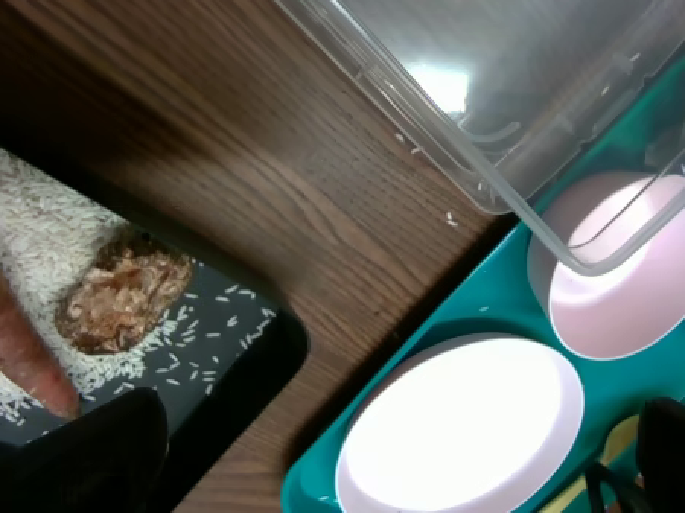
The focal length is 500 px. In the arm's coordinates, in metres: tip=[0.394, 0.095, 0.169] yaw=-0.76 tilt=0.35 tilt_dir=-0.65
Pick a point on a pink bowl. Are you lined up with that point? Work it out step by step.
Pink bowl: pixel (612, 312)
Going straight down, the gripper lands at: (282, 172)
Gap right in the image ≈ 0.205 m
Gap up in the image ≈ -0.107 m
Image right, in the arm's axes = (cos(yaw), sin(yaw)) = (cos(-0.76), sin(-0.76)) = (0.725, -0.689)
Image up, in the arm's axes = (-sin(yaw), cos(yaw)) = (0.689, 0.725)
Move = gap right · image right + gap up · image up = 0.205 · (0.725, -0.689) + (-0.107) · (0.689, 0.725) = (0.075, -0.219) m
Target = tip + move = (0.394, 0.095) + (0.075, -0.219) = (0.469, -0.124) m
Distance to move = √(0.075² + (-0.219)²) = 0.231 m
Lined up (within 0.02 m)? 0.231 ≥ 0.02, so no
